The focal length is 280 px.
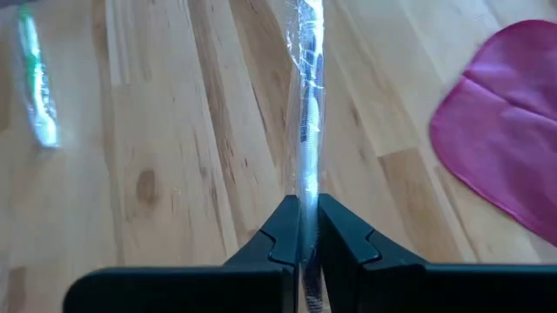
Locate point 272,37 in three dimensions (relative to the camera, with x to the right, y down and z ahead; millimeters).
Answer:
(-12, -122, 290)

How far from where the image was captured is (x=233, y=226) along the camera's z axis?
228 mm

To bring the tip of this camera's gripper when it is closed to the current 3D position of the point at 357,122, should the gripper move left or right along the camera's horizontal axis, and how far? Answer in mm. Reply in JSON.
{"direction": "right", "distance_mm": 56}

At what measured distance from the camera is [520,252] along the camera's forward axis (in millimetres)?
219

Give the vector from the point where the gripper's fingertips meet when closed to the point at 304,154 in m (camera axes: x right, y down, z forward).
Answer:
(-0.003, -0.019, 0.004)

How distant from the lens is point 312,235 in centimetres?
9.5

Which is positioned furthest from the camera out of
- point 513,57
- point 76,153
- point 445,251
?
point 513,57

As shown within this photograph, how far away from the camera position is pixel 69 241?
8.84 inches

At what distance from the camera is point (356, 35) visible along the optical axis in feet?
0.955

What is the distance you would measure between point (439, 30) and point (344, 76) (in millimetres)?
117

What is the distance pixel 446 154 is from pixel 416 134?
30 millimetres

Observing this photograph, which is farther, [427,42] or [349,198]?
[427,42]

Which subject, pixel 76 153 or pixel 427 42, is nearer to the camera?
pixel 76 153

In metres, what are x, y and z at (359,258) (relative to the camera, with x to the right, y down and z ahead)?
(0.016, 0.022, 0.060)

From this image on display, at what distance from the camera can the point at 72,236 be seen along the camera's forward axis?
22.6cm

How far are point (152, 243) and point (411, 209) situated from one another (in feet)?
0.690

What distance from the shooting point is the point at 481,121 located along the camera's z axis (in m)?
0.253

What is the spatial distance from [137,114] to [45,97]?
90 millimetres

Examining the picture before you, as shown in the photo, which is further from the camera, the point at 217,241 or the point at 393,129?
the point at 393,129

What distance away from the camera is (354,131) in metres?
0.255

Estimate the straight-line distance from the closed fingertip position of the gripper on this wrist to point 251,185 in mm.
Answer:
136

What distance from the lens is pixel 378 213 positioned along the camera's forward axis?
0.230m

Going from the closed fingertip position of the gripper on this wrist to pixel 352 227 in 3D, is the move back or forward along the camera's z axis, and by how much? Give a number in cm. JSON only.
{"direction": "back", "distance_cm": 3.3}

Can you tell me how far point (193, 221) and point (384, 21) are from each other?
0.273 m

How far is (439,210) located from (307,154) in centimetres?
17.2

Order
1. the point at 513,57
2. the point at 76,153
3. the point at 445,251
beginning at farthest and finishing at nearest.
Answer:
the point at 513,57
the point at 76,153
the point at 445,251

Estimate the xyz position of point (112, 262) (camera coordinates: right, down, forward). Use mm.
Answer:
(-135, 83, 219)
